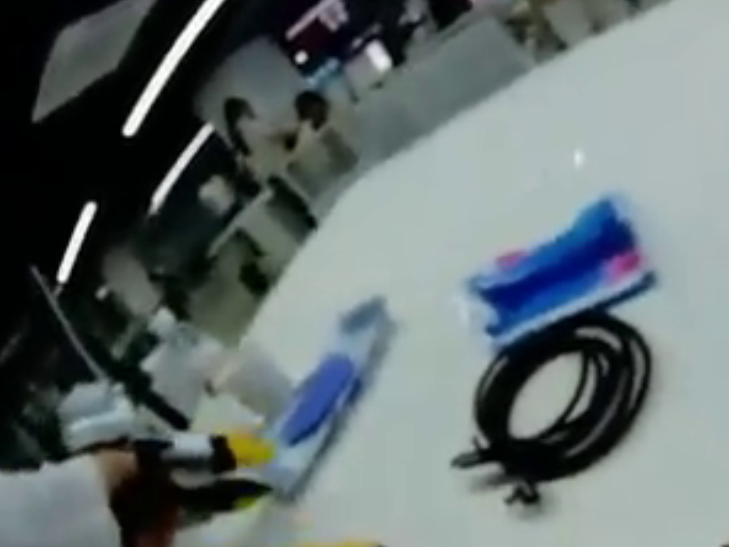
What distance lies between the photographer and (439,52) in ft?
3.934

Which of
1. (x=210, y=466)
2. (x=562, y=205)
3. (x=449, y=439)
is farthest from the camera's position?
(x=562, y=205)

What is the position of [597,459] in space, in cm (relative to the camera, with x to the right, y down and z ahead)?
(11.1, 9.3, 22.7)

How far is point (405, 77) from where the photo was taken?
1266 millimetres

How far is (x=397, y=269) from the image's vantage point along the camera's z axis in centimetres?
64.0

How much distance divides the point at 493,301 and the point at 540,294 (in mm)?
36

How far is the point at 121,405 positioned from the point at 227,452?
0.347 ft

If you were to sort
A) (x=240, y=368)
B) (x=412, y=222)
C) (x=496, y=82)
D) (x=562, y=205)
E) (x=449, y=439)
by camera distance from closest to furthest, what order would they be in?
(x=449, y=439) < (x=562, y=205) < (x=240, y=368) < (x=412, y=222) < (x=496, y=82)

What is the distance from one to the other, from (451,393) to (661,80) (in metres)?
0.451

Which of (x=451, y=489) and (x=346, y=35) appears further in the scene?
(x=346, y=35)

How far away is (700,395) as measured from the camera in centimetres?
20.4

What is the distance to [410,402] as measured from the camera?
15.63 inches

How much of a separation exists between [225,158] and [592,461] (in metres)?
5.187

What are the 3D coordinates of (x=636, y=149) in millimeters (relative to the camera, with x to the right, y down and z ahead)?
(247, -123, 432)

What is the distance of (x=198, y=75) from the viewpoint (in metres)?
4.840

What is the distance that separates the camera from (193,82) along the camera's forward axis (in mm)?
4867

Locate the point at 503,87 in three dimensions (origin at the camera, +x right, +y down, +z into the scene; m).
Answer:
(0.306, -0.447, 1.159)

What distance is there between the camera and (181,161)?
199.77 inches

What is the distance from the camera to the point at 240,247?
5.199m

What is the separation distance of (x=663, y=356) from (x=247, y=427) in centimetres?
53.2

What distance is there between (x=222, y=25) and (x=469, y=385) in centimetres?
522.8

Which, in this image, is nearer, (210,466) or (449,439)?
(449,439)

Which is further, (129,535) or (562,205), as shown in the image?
(562,205)
